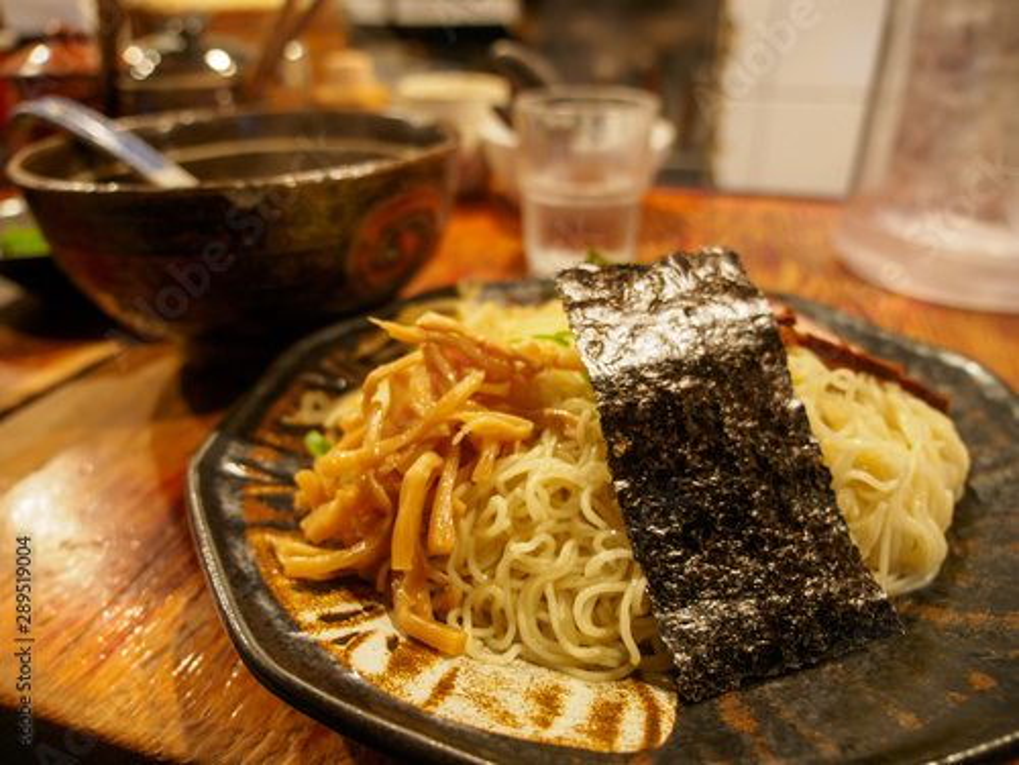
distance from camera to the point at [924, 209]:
45.0 cm
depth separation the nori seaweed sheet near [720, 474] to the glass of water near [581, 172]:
19.4 cm
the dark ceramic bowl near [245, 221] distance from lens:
28.9 cm
